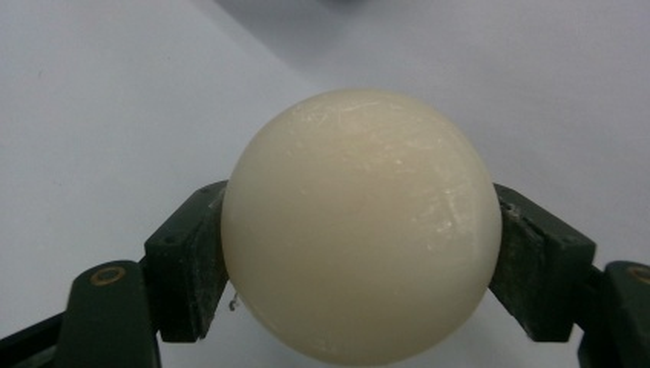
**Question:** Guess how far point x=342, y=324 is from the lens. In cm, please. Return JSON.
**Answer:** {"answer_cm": 7.3}

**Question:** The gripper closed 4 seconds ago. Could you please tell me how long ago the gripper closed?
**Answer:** 4 seconds ago

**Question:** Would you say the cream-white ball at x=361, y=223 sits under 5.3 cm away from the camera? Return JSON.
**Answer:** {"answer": false}

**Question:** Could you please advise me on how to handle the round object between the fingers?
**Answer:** Please hold it evenly from both sides with a steady grip, as it could roll away if released.

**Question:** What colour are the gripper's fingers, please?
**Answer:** The gripper's fingers are black.

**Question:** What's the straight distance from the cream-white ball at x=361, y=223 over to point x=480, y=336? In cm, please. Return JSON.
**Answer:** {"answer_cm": 9.6}

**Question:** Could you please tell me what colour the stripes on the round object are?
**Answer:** It has no stripes; it's plain.

